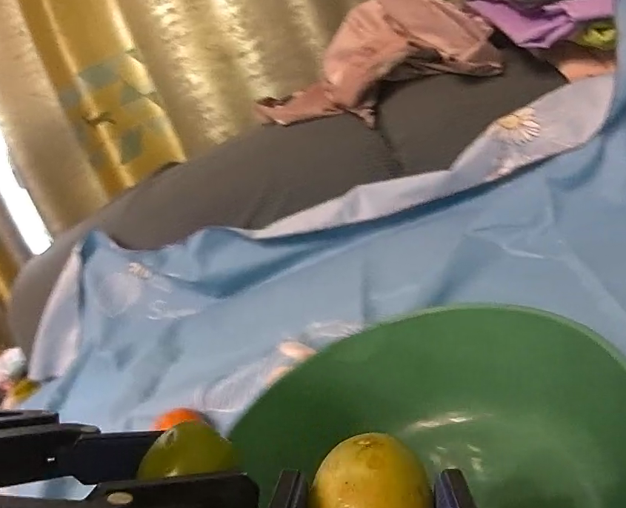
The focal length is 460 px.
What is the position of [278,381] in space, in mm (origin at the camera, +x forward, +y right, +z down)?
(249, -20, 70)

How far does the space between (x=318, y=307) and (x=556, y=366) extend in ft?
0.983

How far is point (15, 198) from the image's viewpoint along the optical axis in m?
1.076

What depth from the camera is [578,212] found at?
43.5 centimetres

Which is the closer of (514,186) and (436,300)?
(436,300)

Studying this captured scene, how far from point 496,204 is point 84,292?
0.625 m

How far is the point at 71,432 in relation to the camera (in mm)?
142

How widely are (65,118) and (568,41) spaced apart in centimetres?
114.1

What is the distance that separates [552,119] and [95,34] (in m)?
1.046

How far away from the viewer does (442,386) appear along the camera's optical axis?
0.253 metres

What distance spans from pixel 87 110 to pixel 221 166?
58.0 cm

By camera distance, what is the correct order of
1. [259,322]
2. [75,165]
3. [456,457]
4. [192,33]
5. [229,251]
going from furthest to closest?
[75,165] → [192,33] → [229,251] → [259,322] → [456,457]

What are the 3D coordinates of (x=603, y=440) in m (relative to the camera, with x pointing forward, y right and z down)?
(0.170, 0.137, 0.082)

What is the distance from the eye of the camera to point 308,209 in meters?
0.629

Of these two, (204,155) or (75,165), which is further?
(75,165)

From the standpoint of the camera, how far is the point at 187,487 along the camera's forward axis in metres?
0.115

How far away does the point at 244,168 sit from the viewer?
2.189 ft

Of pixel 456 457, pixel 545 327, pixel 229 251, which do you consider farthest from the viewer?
pixel 229 251

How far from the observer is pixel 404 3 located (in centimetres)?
56.6

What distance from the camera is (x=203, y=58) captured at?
39.69 inches

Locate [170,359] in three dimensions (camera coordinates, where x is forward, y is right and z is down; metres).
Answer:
(0.516, -0.171, 0.118)

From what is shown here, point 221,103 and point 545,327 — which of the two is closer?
point 545,327

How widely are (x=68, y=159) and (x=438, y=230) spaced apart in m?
1.014
